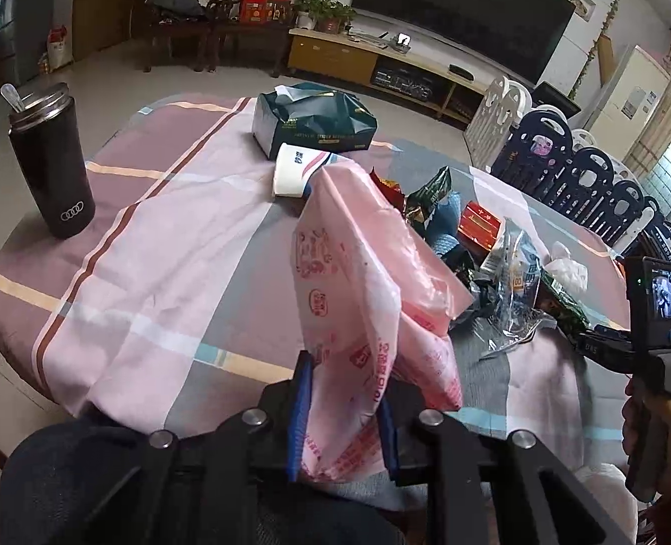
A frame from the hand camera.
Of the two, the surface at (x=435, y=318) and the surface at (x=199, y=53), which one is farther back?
the surface at (x=199, y=53)
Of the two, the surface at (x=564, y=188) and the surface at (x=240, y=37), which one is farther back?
the surface at (x=240, y=37)
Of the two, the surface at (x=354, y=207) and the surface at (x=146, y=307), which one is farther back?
the surface at (x=146, y=307)
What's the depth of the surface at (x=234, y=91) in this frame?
165 cm
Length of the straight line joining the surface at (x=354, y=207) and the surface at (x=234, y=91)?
202 cm
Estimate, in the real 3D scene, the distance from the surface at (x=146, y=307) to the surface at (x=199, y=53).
247 cm
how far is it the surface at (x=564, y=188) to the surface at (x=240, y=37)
270 cm
